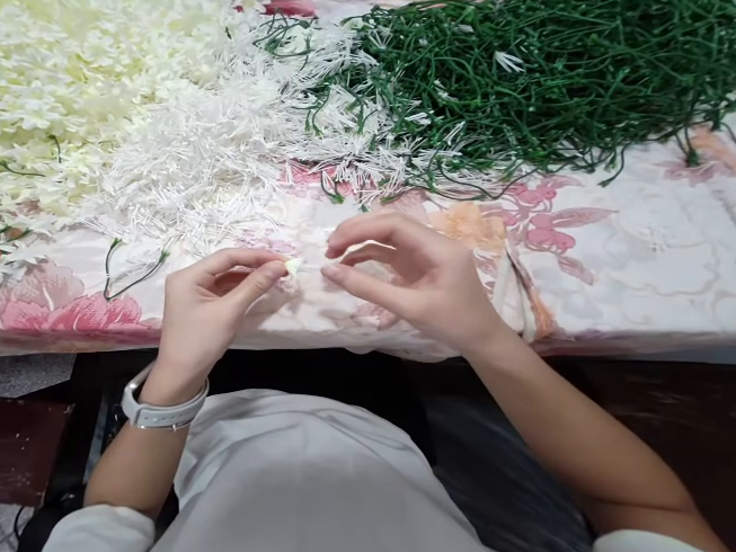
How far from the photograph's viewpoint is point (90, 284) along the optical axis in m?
0.24

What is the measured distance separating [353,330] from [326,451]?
0.16 meters

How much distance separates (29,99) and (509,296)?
0.44 metres

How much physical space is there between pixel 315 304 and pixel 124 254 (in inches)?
6.80

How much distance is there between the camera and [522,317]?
0.31m

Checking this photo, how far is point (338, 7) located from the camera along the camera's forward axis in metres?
0.40

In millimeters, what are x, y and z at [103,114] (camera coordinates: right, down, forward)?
(-238, -200, 255)

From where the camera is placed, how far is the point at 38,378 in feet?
2.81

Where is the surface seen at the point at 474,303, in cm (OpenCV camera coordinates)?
(5.5, 1.9, 23.2)

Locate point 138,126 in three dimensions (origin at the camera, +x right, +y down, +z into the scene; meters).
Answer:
(-0.197, -0.176, 0.256)

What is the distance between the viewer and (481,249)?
320 millimetres

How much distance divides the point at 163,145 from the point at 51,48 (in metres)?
0.15

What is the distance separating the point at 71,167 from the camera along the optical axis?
0.774 feet

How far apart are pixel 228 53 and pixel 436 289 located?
355mm

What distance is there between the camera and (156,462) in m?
0.24

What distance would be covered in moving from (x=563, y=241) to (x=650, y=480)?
0.20 metres

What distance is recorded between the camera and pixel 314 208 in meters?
0.30

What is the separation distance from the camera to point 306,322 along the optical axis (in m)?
0.27
